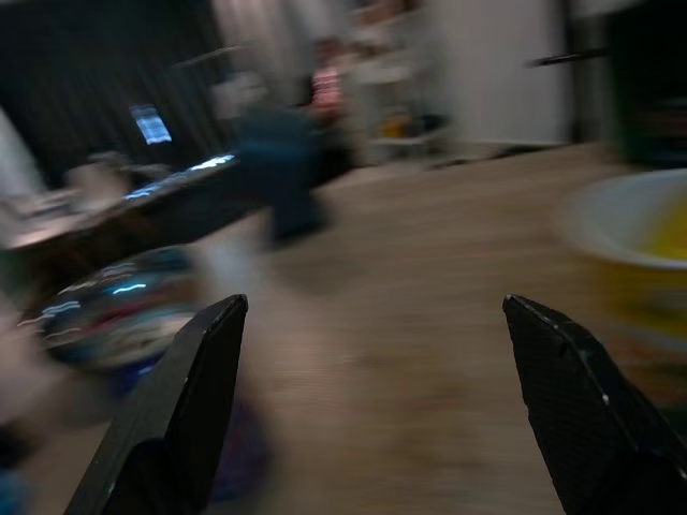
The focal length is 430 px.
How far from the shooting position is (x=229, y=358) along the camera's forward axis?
0.302 feet

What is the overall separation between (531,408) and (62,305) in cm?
46.1

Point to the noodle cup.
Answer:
(633, 247)

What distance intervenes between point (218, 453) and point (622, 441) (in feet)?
0.223

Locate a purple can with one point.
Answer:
(119,311)

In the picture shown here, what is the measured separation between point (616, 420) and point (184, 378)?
68 mm

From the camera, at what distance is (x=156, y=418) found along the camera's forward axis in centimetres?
6.4

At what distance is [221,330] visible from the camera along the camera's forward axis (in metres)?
0.088

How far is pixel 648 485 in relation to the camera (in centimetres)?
6.1

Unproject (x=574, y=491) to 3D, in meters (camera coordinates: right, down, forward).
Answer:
(0.040, 0.040, 0.073)

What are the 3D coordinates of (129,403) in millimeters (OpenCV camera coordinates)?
(-34, 23, 67)

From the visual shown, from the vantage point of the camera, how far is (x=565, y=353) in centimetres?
7.9

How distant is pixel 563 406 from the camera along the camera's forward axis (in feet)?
0.258

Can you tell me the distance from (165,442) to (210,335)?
25 mm

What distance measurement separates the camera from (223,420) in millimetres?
86

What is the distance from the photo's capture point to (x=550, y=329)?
0.084 metres
